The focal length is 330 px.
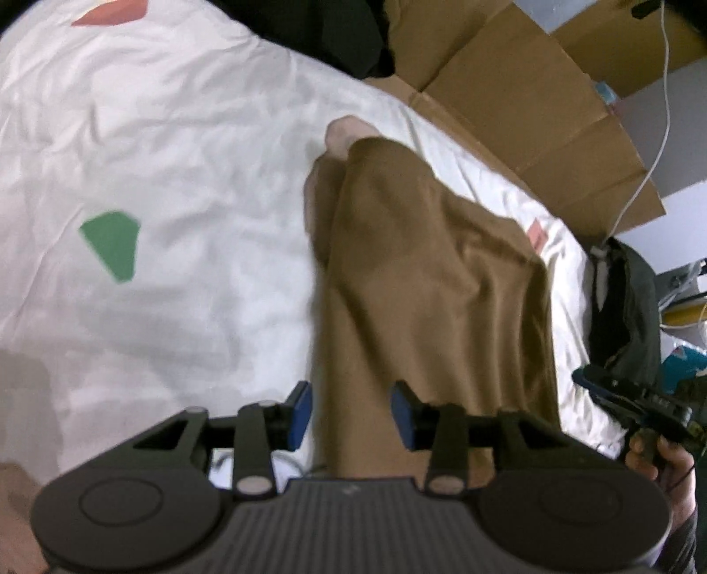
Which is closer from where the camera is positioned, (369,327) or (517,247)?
(369,327)

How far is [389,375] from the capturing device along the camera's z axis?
0.706ft

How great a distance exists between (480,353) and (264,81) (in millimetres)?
326

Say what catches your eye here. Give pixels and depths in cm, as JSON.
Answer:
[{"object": "brown garment", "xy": [424, 283], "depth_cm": 23.8}, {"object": "cardboard", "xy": [522, 102], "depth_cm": 35.1}, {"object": "white sheet", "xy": [186, 168], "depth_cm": 20.9}]

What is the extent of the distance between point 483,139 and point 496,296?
0.32 metres

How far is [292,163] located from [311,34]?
0.570 feet

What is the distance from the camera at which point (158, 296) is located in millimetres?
183

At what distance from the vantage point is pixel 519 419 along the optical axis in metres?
0.09

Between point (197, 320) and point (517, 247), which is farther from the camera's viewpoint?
point (517, 247)

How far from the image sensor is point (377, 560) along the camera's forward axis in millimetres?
38

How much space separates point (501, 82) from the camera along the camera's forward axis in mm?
339

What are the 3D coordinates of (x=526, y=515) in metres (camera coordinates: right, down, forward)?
(0.031, 0.036, 0.043)

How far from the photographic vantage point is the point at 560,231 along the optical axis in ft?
1.45

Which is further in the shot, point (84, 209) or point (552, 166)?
point (552, 166)

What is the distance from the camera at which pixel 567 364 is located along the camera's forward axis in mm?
423

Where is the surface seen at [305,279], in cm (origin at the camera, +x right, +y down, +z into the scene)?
(-3.3, -2.2, 23.4)

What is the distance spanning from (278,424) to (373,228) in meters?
0.16

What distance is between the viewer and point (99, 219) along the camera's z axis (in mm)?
170
